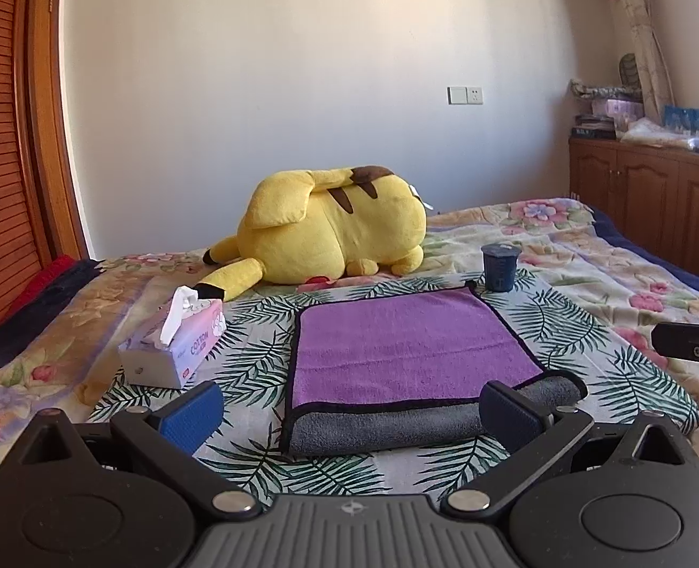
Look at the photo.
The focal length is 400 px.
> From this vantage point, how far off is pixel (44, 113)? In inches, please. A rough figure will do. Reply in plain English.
The z-distance from the camera to pixel (44, 113) is 51 inches.
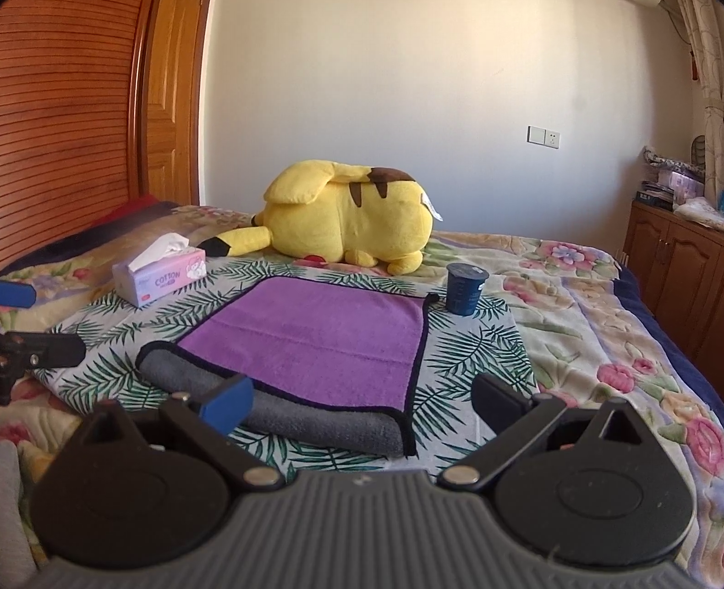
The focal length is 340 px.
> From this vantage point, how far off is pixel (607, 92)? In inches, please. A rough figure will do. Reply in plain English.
The z-distance from the camera to pixel (607, 92) is 46 inches.
